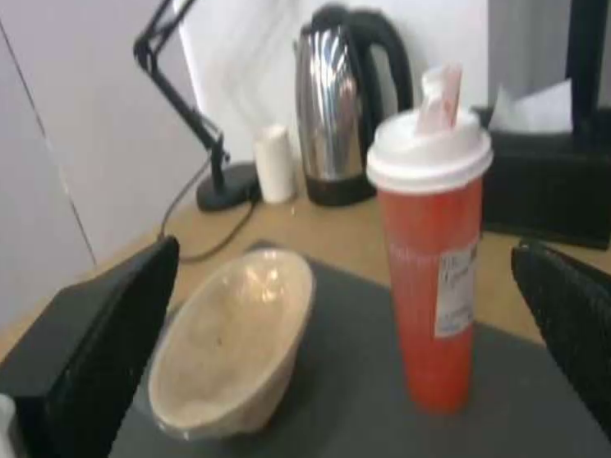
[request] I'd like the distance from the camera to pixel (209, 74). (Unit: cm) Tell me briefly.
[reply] Maybe 111.5 cm.
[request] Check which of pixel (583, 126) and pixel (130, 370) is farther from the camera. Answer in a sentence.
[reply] My answer is pixel (583, 126).
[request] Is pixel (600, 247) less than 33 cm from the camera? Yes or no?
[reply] no
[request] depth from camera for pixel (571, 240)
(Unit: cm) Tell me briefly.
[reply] About 48.6 cm.
